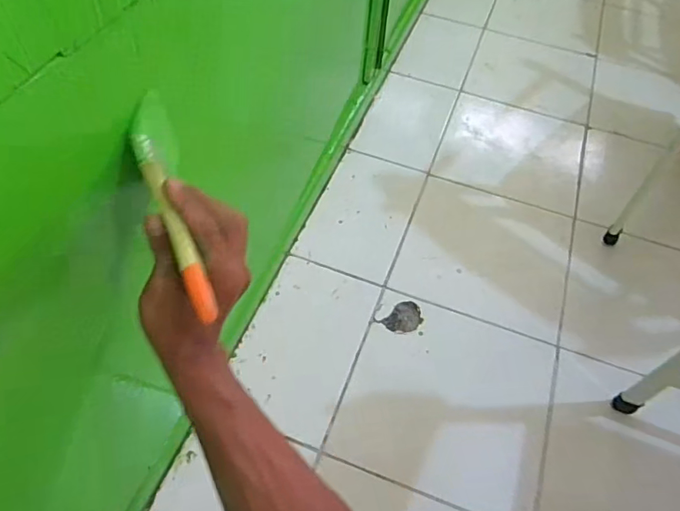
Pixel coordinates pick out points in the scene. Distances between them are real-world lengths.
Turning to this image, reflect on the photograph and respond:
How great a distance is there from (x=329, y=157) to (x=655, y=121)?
66.1 centimetres

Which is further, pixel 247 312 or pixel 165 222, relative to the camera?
pixel 247 312

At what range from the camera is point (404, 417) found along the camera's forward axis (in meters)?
0.772

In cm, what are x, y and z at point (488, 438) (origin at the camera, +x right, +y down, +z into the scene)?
(21.2, 26.2, 74.9)

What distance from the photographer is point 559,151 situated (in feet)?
3.801

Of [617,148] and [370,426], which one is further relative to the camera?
[617,148]

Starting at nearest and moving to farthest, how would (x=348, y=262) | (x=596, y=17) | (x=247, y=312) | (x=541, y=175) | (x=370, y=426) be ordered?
1. (x=370, y=426)
2. (x=247, y=312)
3. (x=348, y=262)
4. (x=541, y=175)
5. (x=596, y=17)

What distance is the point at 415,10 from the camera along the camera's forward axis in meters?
1.409

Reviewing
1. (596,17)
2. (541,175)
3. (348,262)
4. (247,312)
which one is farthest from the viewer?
(596,17)

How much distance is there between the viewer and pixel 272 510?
397 mm

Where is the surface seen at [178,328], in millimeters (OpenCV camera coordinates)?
(-125, 56, 402)

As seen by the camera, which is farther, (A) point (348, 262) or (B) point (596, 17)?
(B) point (596, 17)

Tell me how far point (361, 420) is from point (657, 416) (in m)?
0.446

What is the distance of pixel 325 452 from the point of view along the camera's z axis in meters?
0.738

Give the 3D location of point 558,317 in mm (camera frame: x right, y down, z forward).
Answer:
(389, 110, 928)

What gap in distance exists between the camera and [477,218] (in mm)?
1005

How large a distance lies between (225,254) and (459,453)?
513mm

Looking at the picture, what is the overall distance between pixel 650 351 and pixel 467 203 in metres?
0.403

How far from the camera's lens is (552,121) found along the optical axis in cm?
118.9

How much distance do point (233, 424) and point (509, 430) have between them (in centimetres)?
49.2

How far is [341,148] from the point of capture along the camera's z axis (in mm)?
1085

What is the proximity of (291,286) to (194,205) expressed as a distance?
0.518 metres

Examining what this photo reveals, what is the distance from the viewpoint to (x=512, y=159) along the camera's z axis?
3.811 ft
